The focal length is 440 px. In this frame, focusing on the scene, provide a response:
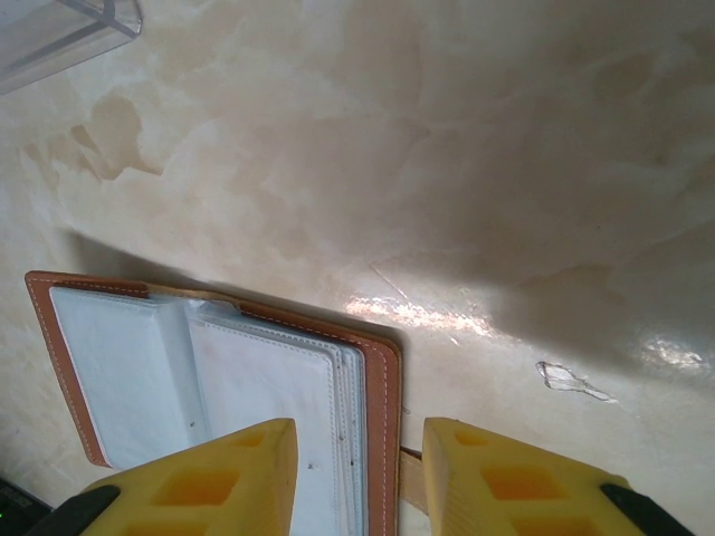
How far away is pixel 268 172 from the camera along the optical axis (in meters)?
0.12

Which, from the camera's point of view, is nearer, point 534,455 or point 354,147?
point 534,455

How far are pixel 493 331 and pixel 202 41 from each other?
4.32 inches

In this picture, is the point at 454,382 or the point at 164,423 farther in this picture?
the point at 164,423

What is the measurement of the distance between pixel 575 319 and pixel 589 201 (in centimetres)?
2.7

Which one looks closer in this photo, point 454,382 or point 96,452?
point 454,382

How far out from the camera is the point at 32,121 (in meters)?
0.17

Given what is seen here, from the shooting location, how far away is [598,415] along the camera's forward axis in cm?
10.6

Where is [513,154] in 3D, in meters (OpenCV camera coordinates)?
(0.033, -0.025, 0.093)

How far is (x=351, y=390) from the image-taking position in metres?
0.13

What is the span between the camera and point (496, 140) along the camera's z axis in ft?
0.31

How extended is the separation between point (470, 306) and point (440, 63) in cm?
5.7

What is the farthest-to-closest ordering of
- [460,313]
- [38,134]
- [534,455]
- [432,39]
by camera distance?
[38,134] > [460,313] > [432,39] > [534,455]

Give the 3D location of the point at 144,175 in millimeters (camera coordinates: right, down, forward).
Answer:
(-74, -34, 151)

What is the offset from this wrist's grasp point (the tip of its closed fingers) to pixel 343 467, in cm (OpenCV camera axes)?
(-0.5, 2.9, 5.2)

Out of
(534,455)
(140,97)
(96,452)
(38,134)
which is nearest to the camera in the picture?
(534,455)

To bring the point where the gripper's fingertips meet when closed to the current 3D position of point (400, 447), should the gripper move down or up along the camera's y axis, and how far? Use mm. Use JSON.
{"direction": "down", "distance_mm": 21}

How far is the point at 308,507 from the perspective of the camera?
0.538 ft

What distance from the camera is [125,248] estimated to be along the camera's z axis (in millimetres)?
172

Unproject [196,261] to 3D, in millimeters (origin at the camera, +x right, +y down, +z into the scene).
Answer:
(-57, -4, 155)

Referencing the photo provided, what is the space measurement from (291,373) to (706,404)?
4.14 inches

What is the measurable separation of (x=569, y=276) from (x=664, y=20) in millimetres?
50

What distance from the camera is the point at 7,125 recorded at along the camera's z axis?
7.05 inches

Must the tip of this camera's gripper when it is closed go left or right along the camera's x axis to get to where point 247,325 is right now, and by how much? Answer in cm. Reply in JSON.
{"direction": "left", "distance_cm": 3.6}

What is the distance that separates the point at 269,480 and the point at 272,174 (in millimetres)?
83

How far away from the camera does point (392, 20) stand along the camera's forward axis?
9.5cm

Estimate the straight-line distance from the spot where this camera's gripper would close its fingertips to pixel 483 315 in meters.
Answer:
0.04
